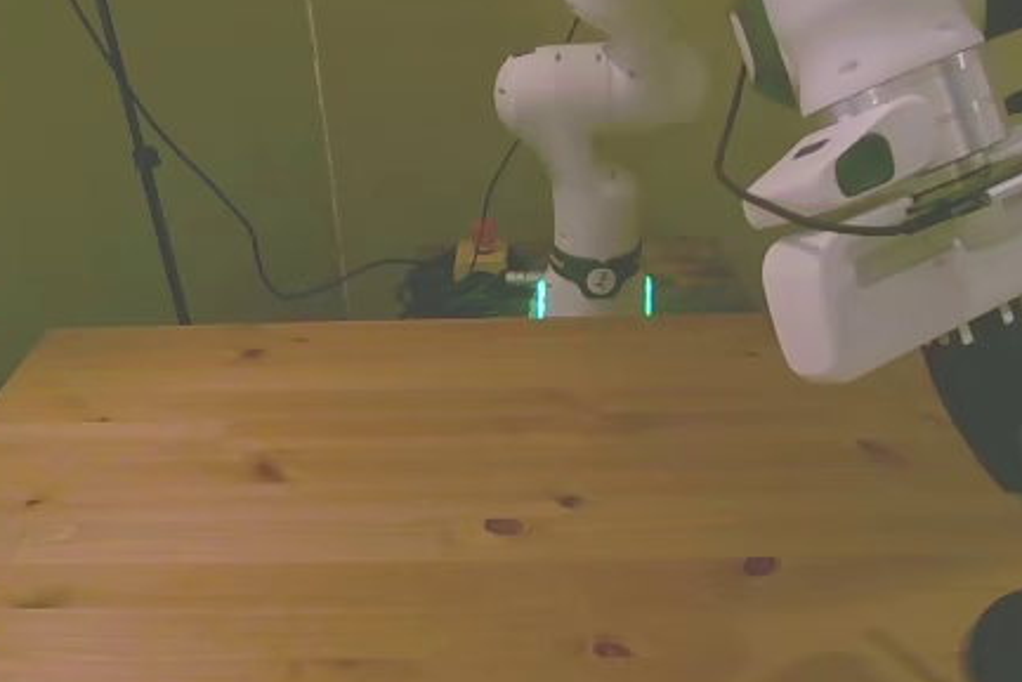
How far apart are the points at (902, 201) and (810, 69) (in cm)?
8.1
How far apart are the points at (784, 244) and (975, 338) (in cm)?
11.4
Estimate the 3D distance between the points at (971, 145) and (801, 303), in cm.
10.3
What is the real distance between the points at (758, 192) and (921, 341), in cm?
11.6
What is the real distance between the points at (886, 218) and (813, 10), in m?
0.104
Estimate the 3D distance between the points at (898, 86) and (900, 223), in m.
0.063
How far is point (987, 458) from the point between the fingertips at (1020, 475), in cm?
2.0
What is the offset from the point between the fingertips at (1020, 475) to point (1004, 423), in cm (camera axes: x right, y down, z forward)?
-1.9, -2.8, -1.7
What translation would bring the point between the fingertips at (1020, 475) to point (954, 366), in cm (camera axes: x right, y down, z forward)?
-4.5, -5.7, -1.9
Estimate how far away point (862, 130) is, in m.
0.426
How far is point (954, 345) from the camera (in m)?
0.460
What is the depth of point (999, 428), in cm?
46.8
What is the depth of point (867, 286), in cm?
43.8
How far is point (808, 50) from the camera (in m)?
0.450
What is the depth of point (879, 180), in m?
0.422
